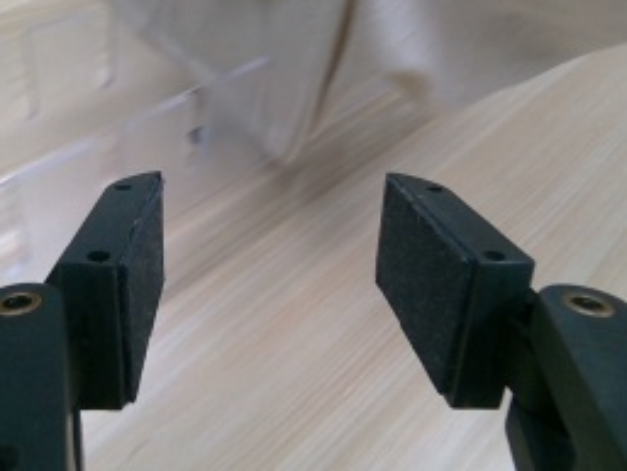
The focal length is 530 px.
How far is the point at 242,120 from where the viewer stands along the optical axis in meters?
0.214

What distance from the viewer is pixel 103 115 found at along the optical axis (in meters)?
0.238

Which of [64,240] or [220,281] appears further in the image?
[220,281]

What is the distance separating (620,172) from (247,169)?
0.678 feet

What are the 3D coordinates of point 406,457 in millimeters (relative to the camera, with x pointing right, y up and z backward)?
(31, -77, -193)

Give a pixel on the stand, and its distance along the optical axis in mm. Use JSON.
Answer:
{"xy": [28, 169], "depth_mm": 144}

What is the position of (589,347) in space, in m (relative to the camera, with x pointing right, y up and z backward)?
(0.033, -0.013, -0.069)

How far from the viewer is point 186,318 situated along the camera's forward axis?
0.667ft

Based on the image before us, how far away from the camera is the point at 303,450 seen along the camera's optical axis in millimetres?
186

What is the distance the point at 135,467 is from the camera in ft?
0.554

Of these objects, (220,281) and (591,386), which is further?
(220,281)

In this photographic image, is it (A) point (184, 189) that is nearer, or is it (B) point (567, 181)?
(A) point (184, 189)

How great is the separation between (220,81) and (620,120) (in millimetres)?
263

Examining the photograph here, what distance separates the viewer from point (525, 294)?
84 millimetres

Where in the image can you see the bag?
(455,10)

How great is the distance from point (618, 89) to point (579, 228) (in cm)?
13.6

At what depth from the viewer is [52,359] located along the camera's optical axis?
6.0 centimetres

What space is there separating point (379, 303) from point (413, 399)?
0.131 feet

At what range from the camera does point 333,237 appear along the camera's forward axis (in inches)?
9.56
